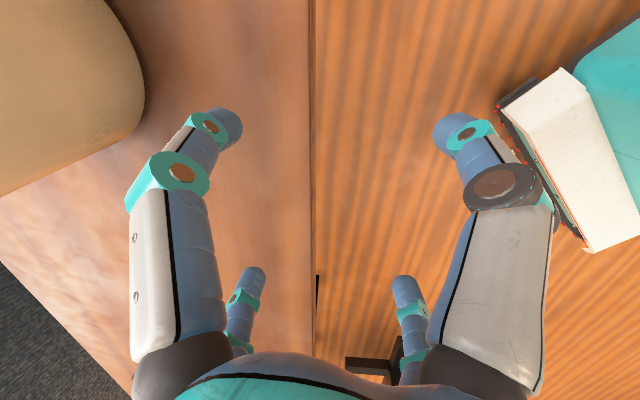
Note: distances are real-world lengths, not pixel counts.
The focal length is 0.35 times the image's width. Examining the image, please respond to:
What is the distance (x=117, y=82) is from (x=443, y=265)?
3.003 ft

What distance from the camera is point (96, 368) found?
0.636 meters

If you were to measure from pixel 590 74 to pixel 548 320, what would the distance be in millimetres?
958

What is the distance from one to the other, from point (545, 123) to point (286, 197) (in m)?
0.530

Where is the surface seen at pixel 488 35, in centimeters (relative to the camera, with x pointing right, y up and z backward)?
(33.5, 32.7, -48.6)

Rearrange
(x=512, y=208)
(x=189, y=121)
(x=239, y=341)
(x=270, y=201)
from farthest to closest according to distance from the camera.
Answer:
(x=270, y=201) → (x=239, y=341) → (x=189, y=121) → (x=512, y=208)

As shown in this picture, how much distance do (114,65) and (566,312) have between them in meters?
1.374

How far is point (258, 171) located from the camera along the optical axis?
0.164m

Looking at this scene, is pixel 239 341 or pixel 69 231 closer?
pixel 239 341

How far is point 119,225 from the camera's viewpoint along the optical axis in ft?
0.650

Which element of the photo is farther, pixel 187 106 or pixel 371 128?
pixel 371 128

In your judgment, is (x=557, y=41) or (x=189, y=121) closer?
(x=189, y=121)

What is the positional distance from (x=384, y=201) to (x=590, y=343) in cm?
112.9

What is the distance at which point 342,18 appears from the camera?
0.486 metres

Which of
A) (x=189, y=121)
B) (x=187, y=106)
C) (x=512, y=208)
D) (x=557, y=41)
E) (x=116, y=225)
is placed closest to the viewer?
(x=512, y=208)

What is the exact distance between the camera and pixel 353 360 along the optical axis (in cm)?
104.9

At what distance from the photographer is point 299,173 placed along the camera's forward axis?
16.3 centimetres

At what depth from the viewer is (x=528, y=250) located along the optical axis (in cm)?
4.6

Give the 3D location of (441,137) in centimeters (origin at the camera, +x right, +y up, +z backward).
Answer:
(4.5, 2.3, -9.0)

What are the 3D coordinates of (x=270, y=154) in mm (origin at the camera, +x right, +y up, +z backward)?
(-32, 29, -157)

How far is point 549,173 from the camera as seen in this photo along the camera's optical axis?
0.493 meters

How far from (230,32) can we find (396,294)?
0.165 metres

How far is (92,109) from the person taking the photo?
4.27 inches
